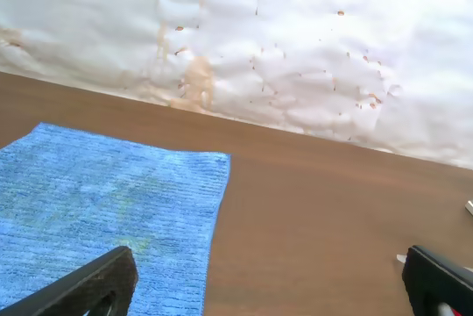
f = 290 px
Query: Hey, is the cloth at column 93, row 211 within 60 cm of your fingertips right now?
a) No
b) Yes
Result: b) Yes
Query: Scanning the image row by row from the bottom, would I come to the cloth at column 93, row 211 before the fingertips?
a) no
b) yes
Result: a) no
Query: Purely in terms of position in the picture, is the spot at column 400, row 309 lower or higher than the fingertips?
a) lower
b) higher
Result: a) lower
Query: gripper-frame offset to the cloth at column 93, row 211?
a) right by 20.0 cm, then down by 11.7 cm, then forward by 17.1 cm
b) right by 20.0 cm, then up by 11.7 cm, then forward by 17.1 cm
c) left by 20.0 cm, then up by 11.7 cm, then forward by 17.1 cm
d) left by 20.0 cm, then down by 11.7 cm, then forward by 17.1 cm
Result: d) left by 20.0 cm, then down by 11.7 cm, then forward by 17.1 cm
